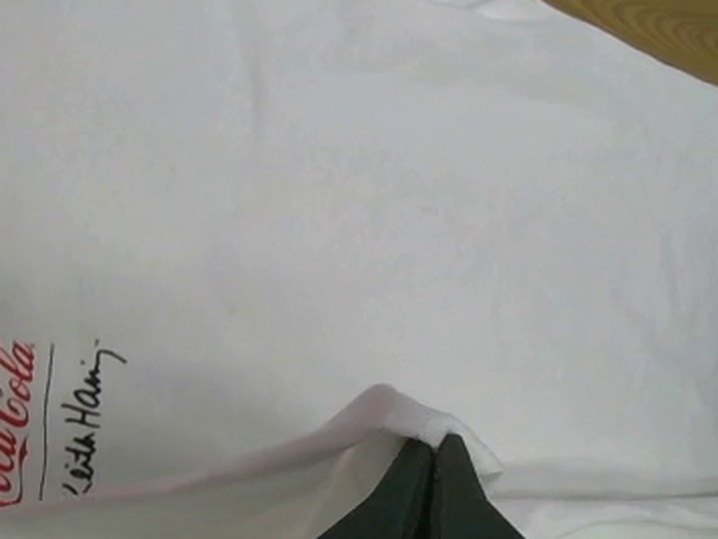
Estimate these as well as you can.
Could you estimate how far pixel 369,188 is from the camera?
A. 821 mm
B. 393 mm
B
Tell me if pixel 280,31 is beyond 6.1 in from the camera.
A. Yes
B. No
A
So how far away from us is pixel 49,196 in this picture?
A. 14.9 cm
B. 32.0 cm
B
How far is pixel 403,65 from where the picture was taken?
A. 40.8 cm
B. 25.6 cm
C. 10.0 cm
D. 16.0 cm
A
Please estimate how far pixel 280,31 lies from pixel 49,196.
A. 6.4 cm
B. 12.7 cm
B
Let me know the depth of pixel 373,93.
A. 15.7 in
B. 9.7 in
A
